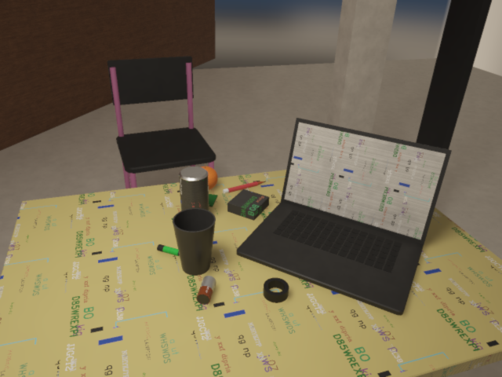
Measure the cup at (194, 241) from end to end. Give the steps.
True span ≈ 13.1 cm
Edges: (194, 208), (194, 275)
Span in pixels = 275 - 208 = 67 px
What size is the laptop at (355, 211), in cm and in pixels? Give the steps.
True span ≈ 34.7 cm
Edges: (282, 190), (427, 233)
Span in pixels = √((427 - 282)² + (233 - 190)²) = 151 px
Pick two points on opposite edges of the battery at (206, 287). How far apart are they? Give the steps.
True span ≈ 5.3 cm
Edges: (201, 303), (210, 276)
Span in pixels = √((210 - 201)² + (303 - 276)²) = 28 px
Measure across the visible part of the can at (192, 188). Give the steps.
True span ≈ 6.3 cm
Edges: (180, 189), (208, 188)
Span in pixels = √((208 - 180)² + (189 - 188)²) = 28 px
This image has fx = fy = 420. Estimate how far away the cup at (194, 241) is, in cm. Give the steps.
Distance = focal length × true span / span in pixels = 420 × 13.1 / 67 = 82.1 cm
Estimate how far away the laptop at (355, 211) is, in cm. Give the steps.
Distance = focal length × true span / span in pixels = 420 × 34.7 / 151 = 96.5 cm
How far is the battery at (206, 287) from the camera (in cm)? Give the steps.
Distance = focal length × true span / span in pixels = 420 × 5.3 / 28 = 79.5 cm
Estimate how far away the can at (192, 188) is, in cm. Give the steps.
Distance = focal length × true span / span in pixels = 420 × 6.3 / 28 = 94.5 cm
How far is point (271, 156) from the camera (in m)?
3.138
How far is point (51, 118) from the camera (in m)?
3.439
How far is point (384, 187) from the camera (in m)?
0.945
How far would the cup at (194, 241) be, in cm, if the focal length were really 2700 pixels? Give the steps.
Distance = focal length × true span / span in pixels = 2700 × 13.1 / 67 = 527.9 cm
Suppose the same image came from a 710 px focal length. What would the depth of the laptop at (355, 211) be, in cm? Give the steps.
Distance = focal length × true span / span in pixels = 710 × 34.7 / 151 = 163.2 cm
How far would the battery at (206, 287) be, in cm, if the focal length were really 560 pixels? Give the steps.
Distance = focal length × true span / span in pixels = 560 × 5.3 / 28 = 106.0 cm
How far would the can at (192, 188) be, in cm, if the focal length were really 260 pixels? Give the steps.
Distance = focal length × true span / span in pixels = 260 × 6.3 / 28 = 58.5 cm
